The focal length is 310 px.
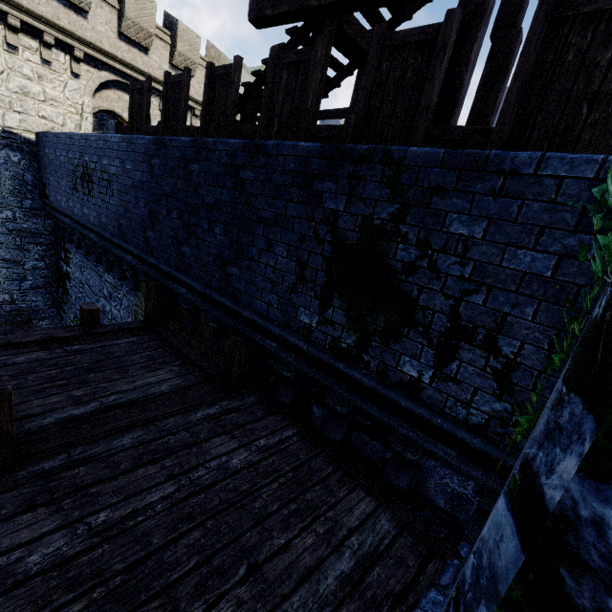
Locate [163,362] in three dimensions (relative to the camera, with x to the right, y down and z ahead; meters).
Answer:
(-2.67, 1.06, 5.71)

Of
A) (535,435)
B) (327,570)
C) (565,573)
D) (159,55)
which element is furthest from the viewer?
(159,55)

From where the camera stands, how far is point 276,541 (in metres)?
3.02

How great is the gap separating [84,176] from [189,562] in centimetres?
1047

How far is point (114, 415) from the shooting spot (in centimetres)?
422

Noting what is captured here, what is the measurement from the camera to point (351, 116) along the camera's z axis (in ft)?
14.4

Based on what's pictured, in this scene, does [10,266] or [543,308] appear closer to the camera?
[543,308]

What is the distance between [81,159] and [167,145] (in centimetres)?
526

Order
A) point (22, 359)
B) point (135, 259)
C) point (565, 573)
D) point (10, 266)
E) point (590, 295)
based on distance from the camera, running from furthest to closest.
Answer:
point (10, 266), point (135, 259), point (22, 359), point (590, 295), point (565, 573)

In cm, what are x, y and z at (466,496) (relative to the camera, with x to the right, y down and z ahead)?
(182, 217, 348)

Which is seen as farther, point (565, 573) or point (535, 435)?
point (535, 435)

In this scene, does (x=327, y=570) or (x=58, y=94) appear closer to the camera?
(x=327, y=570)

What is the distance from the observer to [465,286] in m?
2.85

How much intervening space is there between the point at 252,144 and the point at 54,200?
11.2 meters

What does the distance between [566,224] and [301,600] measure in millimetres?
3752

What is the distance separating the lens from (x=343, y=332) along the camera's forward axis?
3744 mm

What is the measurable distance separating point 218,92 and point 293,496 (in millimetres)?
7433

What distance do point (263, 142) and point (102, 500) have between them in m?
4.65

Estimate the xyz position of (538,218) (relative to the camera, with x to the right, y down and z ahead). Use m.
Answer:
(1.87, -0.70, 2.46)

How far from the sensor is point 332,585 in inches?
109

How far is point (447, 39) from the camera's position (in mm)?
3584

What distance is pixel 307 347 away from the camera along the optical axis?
4062 mm

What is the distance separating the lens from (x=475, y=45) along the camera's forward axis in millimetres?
3889
